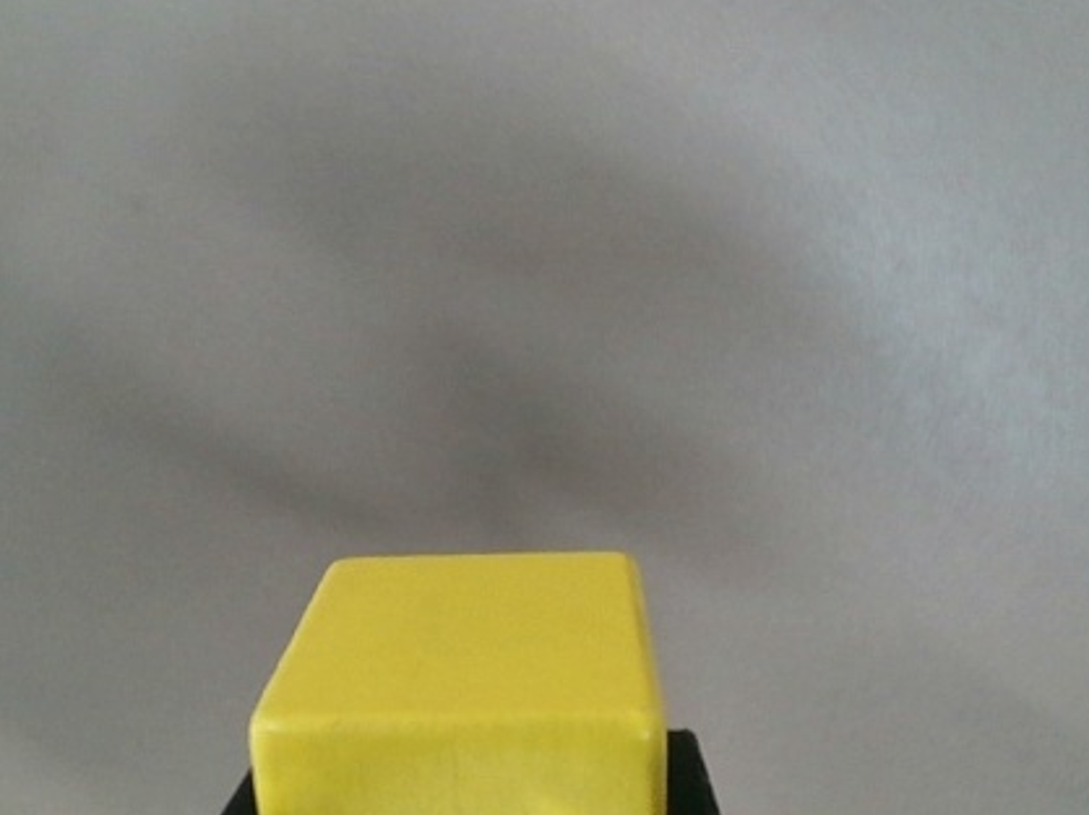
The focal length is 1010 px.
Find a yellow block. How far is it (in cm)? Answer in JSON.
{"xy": [457, 722], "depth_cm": 11.6}
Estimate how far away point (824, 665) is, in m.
0.276
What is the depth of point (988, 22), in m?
0.243
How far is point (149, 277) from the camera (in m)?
0.289
